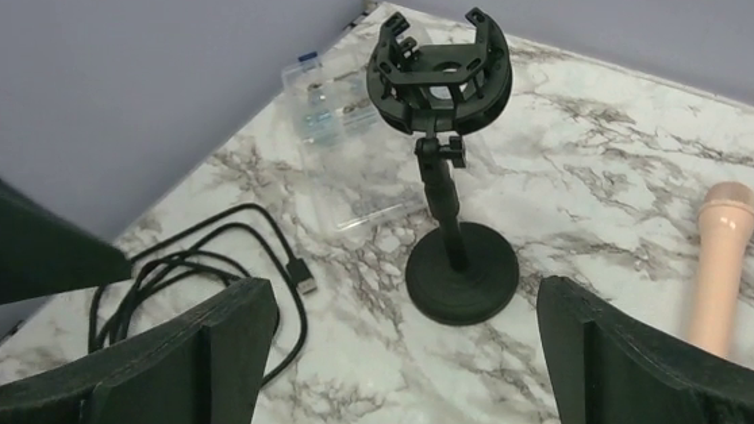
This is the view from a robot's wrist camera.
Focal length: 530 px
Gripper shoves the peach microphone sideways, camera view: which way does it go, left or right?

right

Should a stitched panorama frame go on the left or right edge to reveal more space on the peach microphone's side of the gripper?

right

